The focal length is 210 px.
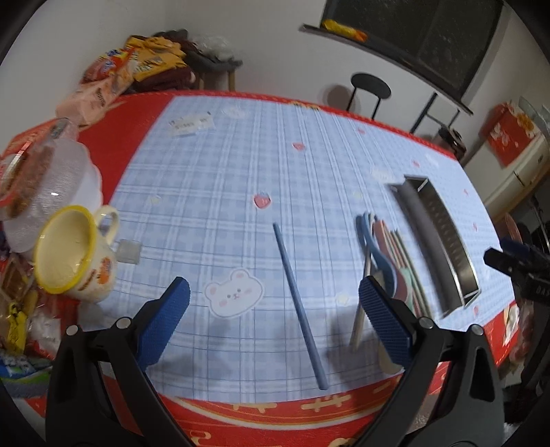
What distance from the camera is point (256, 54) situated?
3.008 ft

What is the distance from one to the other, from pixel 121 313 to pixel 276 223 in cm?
24.1

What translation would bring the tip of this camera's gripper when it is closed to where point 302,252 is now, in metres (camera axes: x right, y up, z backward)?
(0.037, -0.007, -0.149)

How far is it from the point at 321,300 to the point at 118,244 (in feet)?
0.90

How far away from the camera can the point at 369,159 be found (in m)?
0.43

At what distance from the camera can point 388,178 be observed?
41.2 cm

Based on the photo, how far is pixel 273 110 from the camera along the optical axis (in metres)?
0.47

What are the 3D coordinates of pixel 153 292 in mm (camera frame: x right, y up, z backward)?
(-144, -86, -211)

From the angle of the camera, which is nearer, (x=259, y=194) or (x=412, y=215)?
(x=259, y=194)

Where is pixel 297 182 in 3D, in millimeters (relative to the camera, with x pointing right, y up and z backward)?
(37, 64, -347)

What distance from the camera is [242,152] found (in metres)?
0.36

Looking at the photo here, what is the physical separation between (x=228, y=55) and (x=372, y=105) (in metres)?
0.98

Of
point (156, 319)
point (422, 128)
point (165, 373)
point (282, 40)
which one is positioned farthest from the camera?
point (422, 128)

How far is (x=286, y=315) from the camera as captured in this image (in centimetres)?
23.0

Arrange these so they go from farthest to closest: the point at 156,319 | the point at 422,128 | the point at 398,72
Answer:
1. the point at 422,128
2. the point at 398,72
3. the point at 156,319

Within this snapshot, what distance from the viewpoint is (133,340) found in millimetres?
57

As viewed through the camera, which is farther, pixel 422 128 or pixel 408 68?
pixel 422 128

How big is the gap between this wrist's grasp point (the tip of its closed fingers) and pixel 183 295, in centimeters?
5.7

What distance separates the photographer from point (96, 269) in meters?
0.15

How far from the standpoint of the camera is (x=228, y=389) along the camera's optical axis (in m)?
0.17

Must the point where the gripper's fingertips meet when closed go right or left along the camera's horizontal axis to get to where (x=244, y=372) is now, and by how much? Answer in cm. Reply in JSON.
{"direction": "left", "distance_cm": 3.3}

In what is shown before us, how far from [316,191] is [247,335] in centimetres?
24.1

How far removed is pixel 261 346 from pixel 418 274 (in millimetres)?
280

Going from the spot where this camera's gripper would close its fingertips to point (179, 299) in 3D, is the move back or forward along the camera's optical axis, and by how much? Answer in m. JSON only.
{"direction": "back", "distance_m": 0.034}

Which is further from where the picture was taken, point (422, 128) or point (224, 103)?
point (422, 128)

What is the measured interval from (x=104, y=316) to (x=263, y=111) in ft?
1.65

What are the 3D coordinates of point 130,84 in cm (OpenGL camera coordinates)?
(-46.6, 43.9, -45.2)
